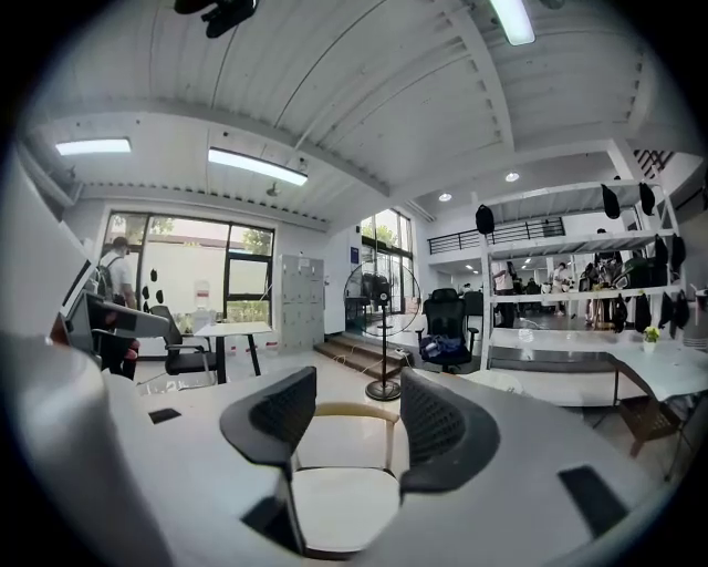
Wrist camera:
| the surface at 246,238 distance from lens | 128 inches |
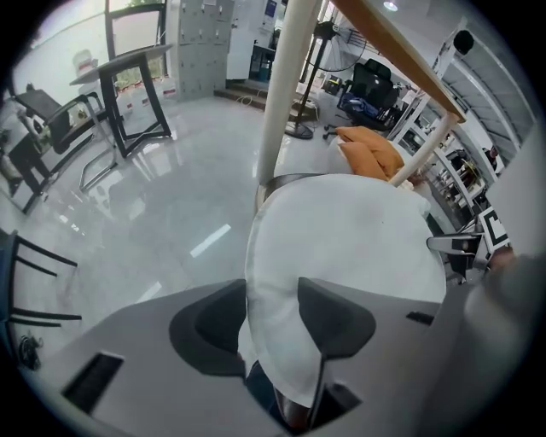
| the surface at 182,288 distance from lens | 16 inches |
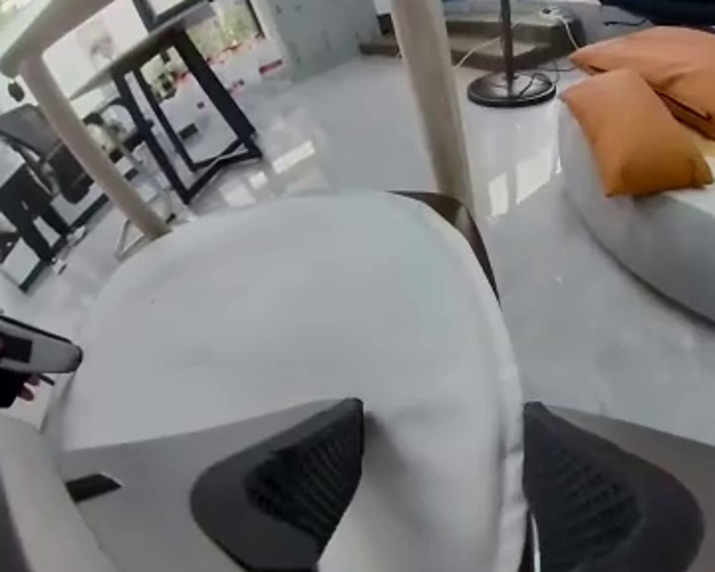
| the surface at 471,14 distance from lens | 64 inches |
